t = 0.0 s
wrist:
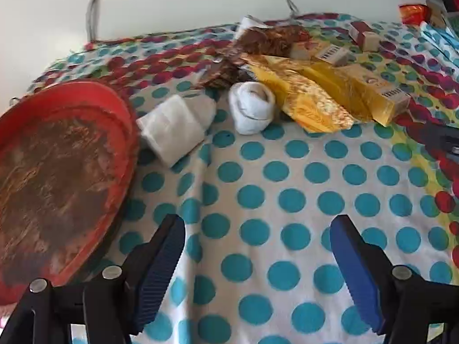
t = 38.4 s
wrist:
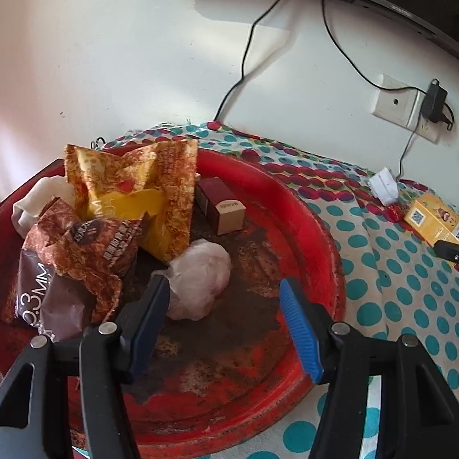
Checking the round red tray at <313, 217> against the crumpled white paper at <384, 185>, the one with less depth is the round red tray.
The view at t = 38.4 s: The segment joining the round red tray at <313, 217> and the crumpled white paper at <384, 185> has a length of 20 centimetres.
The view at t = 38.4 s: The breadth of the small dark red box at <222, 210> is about 4 centimetres.
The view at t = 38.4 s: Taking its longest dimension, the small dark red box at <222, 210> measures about 7 centimetres.
